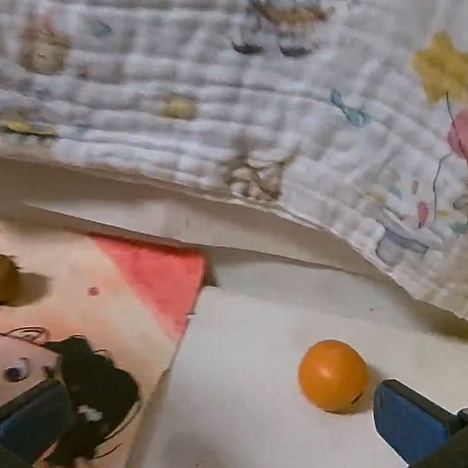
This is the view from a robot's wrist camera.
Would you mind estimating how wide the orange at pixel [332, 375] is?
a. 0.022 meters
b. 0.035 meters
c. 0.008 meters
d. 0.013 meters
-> b
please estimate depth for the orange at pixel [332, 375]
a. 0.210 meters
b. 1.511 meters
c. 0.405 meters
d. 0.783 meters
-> a
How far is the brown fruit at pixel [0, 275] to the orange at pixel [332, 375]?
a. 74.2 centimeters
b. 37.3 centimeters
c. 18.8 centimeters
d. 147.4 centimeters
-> c
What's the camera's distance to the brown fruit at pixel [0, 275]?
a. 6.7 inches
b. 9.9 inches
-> b
